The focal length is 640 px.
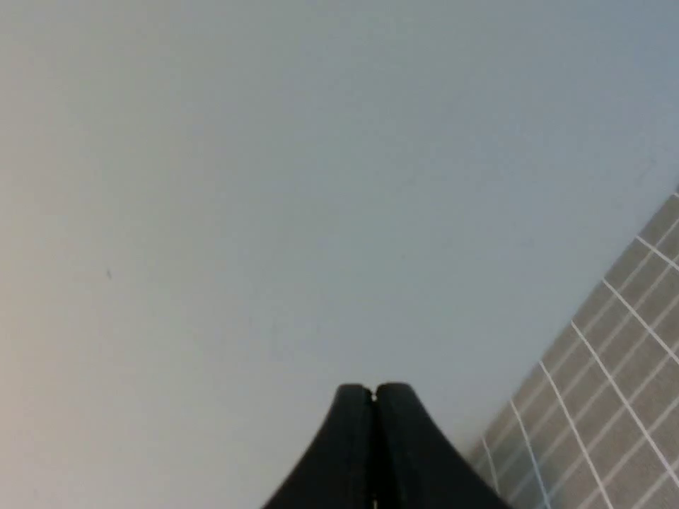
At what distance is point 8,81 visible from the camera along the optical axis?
1.582ft

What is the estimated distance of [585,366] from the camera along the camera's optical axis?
20.23 inches

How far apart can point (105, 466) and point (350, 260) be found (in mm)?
320

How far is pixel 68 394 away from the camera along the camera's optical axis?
1.925 ft

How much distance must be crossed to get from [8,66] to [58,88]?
0.038m

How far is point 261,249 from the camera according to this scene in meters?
0.540

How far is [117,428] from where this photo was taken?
60.7cm

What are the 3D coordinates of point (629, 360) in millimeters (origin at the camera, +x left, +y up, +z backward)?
(-211, -77, -470)

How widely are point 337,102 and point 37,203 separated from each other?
25.4 centimetres

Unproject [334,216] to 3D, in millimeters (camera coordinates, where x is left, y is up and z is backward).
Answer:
(4, 31, -528)

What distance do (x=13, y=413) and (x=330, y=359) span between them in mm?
298

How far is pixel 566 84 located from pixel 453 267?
0.557ft

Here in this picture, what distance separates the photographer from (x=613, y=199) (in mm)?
532

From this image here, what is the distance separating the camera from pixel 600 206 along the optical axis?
53.5 centimetres

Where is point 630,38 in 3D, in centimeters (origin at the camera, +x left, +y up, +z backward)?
(-21.9, 16.3, -48.8)

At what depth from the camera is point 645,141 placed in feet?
1.694

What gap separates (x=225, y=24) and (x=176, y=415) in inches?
13.90

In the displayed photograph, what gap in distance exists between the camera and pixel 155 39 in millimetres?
474
